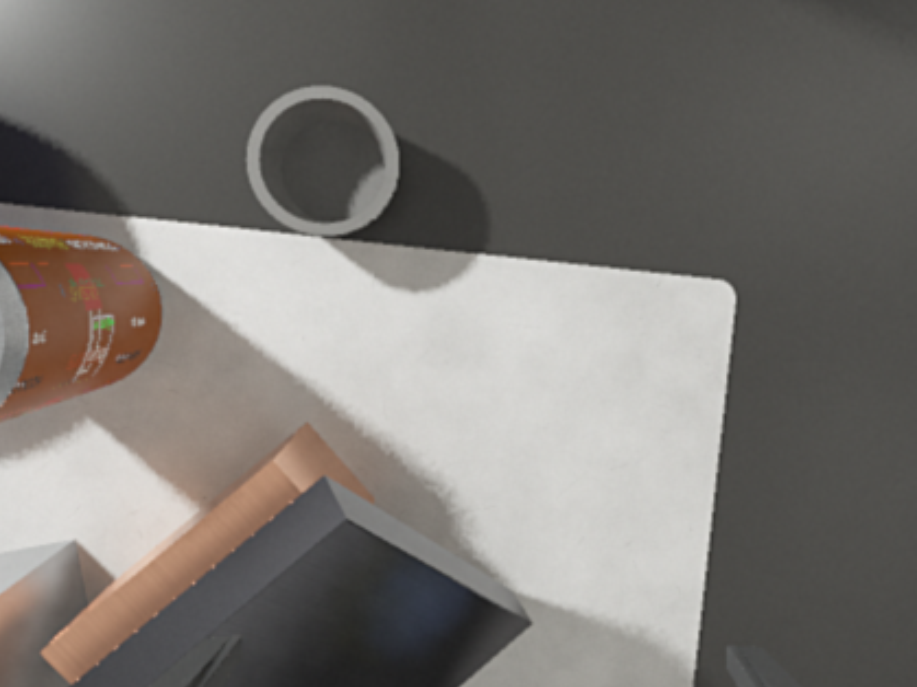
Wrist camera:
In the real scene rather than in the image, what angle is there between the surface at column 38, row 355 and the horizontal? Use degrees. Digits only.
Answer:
90
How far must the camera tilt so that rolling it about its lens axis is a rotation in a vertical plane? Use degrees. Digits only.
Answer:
85
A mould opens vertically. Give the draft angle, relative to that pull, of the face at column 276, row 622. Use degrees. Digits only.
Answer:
45
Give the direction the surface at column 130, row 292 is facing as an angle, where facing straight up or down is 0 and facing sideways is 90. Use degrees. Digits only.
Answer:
90
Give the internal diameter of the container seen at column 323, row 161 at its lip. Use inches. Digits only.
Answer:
2
